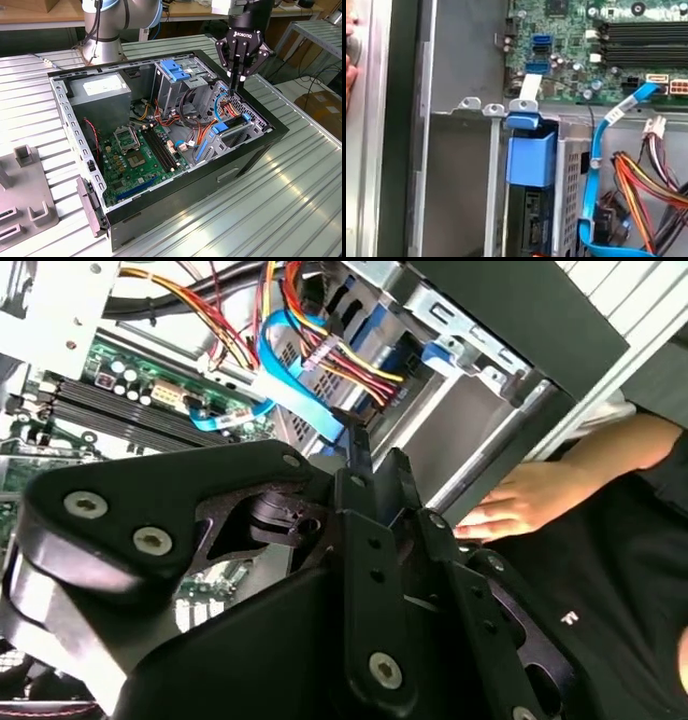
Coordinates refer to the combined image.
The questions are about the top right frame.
Operator: whats closer to the camera the disk near (527, 230) or the worktop near (360, 188)
Robot: disk
Operator: how far away is pixel (563, 32) from the camera in this shot
Report lengths in millimeters. No need to be exact. Digits only.
Robot: 369
Operator: In this picture, how far from the camera is pixel (453, 76)? Report lengths in millimeters. No need to be exact. Digits only.
Robot: 317
Operator: Pixel (586, 89) — depth? Report lengths in millimeters. No need to be exact. Digits only.
Robot: 359
